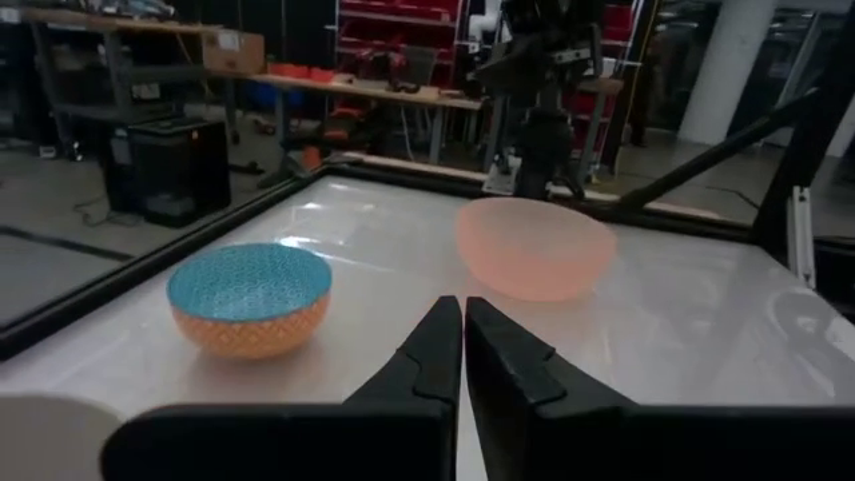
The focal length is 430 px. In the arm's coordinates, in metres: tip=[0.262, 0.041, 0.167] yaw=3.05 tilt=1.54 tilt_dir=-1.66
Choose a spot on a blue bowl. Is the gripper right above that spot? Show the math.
Blue bowl: at (250, 294)
Where the gripper would land: below the picture
Offset right in the picture: about -0.158 m
Offset up in the picture: about 0.249 m
Picture right, in the arm's axes = (cos(yaw), sin(yaw)) = (cos(3.05), sin(3.05)) = (-0.996, 0.091)
Picture up, in the arm's axes = (-sin(yaw), cos(yaw)) = (-0.091, -0.996)
Move = offset right * picture right + offset up * picture up = -0.158 * (-0.996, 0.091) + 0.249 * (-0.091, -0.996) = (0.135, -0.262) m
New position = tip + move = (0.262, 0.041) + (0.135, -0.262) = (0.397, -0.221) m
Distance to move = sqrt(0.135^2 + (-0.262)^2) = 0.295 m
Lined up (within 0.02 m)? 0.295 >= 0.02, so no
